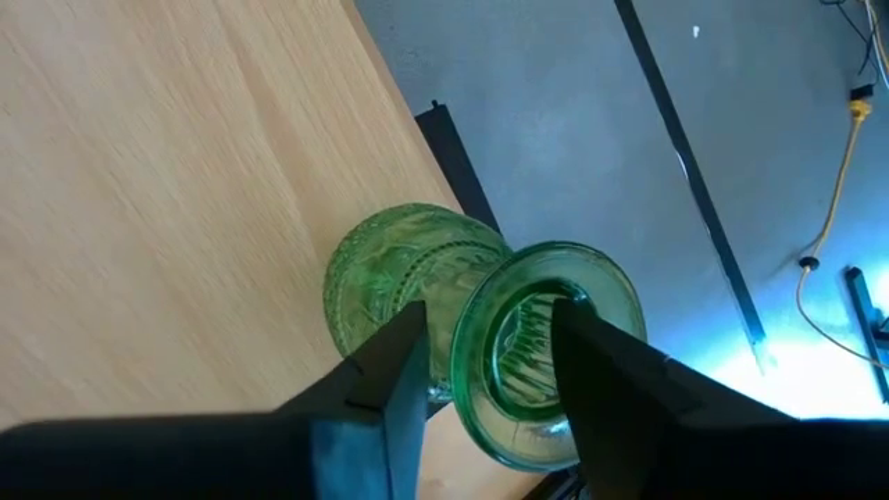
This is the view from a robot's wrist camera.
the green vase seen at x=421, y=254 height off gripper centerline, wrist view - up 0.4 cm
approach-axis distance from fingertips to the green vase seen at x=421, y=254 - 3.8 cm
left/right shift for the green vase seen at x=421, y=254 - left 1.8 cm
